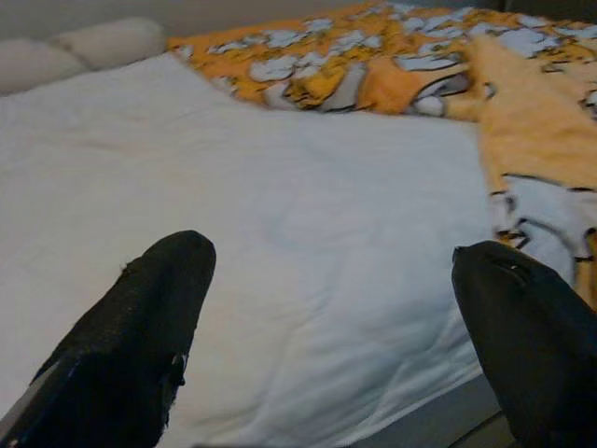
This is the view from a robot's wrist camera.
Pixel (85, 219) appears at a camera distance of 515 millimeters.
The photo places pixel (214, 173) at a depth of 576 millimeters.
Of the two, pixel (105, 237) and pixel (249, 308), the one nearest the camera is pixel (249, 308).
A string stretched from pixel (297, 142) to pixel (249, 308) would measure 330 millimeters.
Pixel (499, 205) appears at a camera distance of 443 millimeters.
